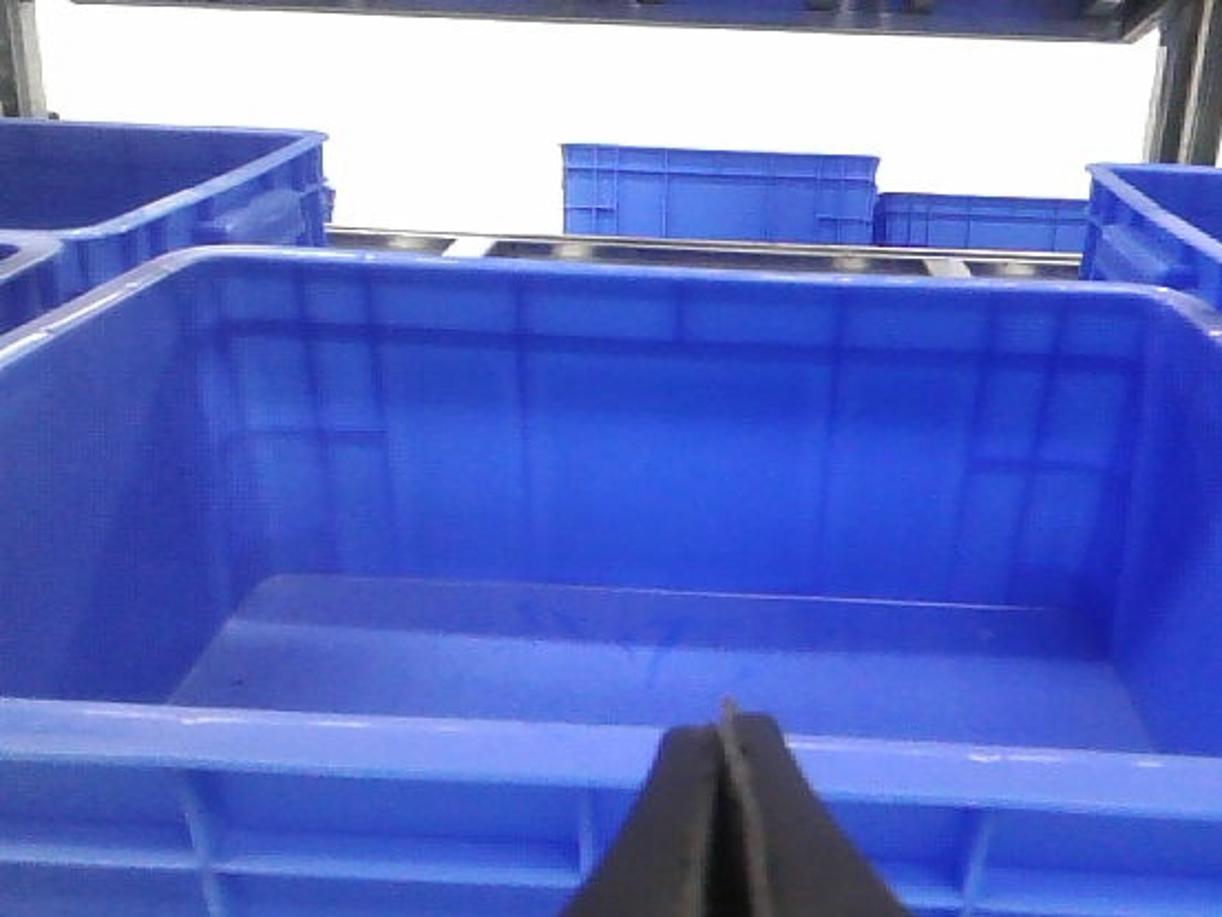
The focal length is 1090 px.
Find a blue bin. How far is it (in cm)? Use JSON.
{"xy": [666, 193], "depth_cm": 149.5}
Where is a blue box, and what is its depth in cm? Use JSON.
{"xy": [964, 222], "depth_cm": 180.5}
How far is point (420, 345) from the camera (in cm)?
47.7
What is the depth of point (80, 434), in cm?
38.1
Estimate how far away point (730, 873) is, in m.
0.09
